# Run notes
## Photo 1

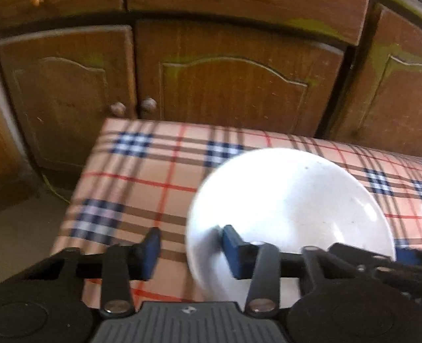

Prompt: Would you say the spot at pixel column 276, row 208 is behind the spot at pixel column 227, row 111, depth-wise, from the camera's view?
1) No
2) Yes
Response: 1)

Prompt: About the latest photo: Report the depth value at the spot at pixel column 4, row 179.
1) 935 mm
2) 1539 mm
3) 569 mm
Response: 3)

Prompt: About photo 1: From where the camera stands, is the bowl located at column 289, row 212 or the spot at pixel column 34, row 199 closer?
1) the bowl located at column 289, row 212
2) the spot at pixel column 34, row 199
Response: 1)

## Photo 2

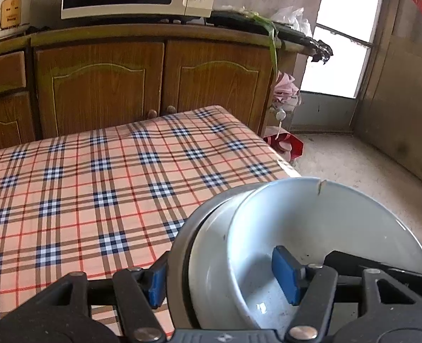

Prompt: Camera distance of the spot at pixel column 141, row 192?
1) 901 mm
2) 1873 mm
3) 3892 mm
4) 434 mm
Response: 4)

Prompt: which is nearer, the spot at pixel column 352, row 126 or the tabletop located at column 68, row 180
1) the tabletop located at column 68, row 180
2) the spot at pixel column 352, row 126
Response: 1)

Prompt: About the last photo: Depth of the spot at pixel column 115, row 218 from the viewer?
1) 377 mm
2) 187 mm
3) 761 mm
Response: 1)

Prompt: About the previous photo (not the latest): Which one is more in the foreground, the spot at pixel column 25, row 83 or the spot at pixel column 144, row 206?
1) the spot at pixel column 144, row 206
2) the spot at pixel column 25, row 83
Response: 1)

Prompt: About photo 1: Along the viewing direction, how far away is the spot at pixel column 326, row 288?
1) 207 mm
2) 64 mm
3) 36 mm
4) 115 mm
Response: 2)

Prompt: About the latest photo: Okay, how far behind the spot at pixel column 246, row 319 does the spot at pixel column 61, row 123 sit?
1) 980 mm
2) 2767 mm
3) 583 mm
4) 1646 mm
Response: 3)

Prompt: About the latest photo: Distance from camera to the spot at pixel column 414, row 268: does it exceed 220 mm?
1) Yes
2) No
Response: 2)

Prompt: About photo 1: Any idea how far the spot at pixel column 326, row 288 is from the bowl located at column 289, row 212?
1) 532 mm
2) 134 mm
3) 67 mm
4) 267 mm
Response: 2)

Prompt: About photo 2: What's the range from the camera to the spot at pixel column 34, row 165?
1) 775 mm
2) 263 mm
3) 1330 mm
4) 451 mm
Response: 4)

